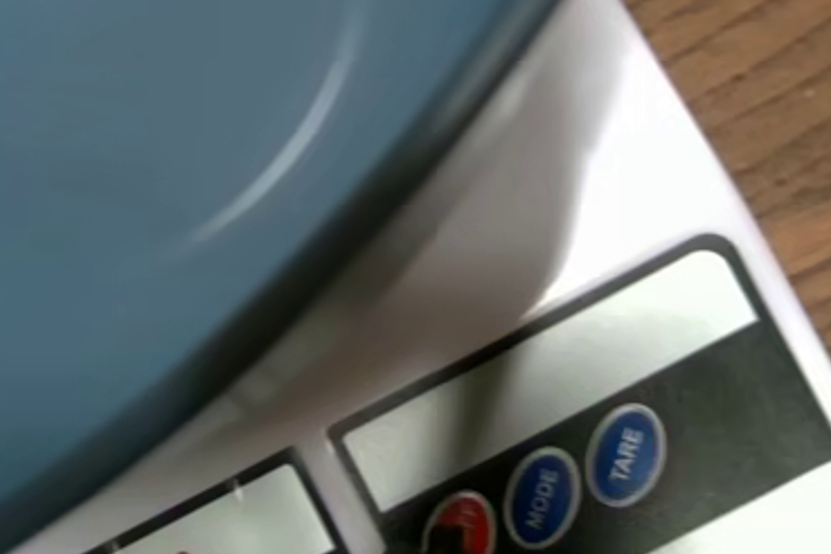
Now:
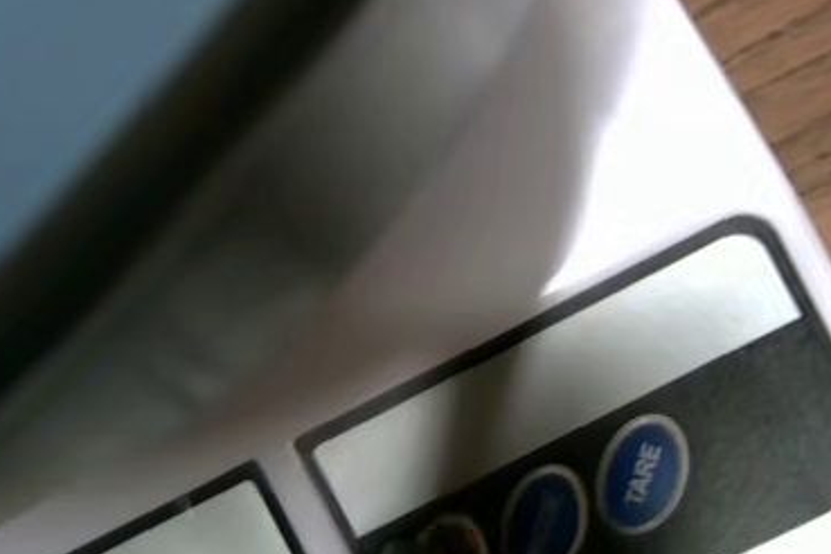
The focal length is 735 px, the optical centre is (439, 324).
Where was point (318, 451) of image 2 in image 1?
[347, 437]
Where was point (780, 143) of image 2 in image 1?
[743, 171]
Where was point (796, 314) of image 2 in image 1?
[753, 318]
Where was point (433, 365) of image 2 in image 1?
[446, 364]
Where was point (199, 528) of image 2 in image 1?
[245, 505]
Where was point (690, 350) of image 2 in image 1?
[663, 349]
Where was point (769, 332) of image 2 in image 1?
[730, 333]
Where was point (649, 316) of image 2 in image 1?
[629, 320]
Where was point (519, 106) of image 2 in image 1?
[517, 143]
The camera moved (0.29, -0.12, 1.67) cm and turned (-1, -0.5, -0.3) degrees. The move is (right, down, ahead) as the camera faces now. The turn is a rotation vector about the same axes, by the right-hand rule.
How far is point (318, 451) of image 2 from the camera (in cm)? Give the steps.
Same point in image 1: (347, 437)
Lens distortion: small
Corrected for the turn = (347, 437) rotated by (1, 0.5, 0.3) degrees = (353, 423)
Shift in x = 353 - 318 = 35 px
Pixels from centre = 353 - 439 = -86 px
Depth = (focal length * move right - pixels from centre * move ahead) / shift = (735 * 0.29 - (-86) * 1.67) / 35 = (213.15 - (-143.62)) / 35 = 356.77 / 35 = 10.2 cm
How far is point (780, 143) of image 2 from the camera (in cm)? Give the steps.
Same point in image 1: (743, 171)
Lens distortion: small
Corrected for the turn = (743, 171) rotated by (1, 0.5, 0.3) degrees = (753, 159)
Shift in x = 753 - 780 = -27 px
Pixels from centre = 753 - 439 = 314 px
Depth = (focal length * move right - pixels from centre * move ahead) / shift = (735 * 0.29 - 314 * 1.67) / (-27) = (213.15 - 524.38) / (-27) = -311.23 / (-27) = 11.5 cm
